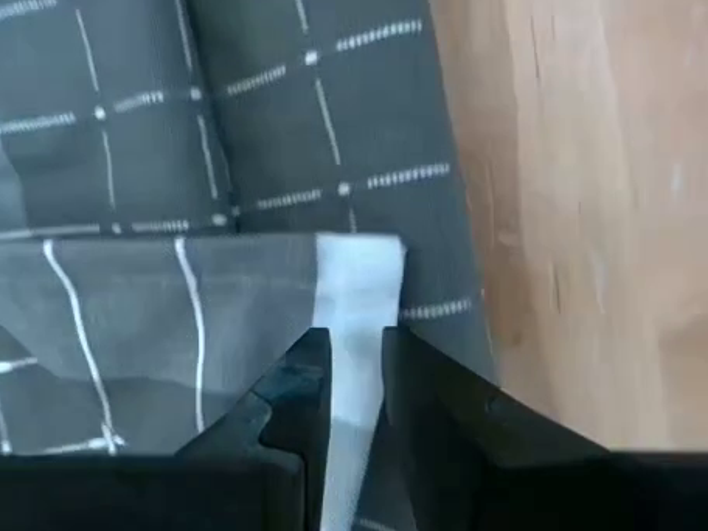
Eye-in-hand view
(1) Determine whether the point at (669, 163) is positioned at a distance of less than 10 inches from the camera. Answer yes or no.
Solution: Yes.
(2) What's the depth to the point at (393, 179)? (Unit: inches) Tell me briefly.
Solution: Estimated at 4.8 inches.
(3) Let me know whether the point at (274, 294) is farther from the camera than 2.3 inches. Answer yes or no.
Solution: Yes.
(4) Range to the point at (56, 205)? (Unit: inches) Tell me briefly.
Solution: Somewhere near 5.1 inches.
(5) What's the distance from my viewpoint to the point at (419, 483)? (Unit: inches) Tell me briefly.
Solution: Roughly 3.3 inches from the viewpoint.
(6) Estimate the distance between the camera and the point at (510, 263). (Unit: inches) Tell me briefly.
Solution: 5.2 inches, roughly.
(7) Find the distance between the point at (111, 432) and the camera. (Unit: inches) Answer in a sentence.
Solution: It's 5.3 inches away.
